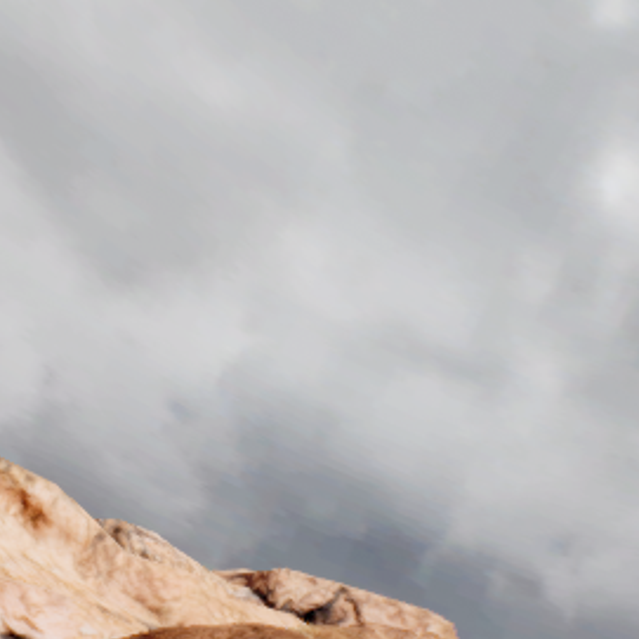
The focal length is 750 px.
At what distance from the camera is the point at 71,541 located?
37.5m

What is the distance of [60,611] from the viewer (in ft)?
79.8

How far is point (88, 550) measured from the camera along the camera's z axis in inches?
1524

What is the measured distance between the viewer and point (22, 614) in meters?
22.8
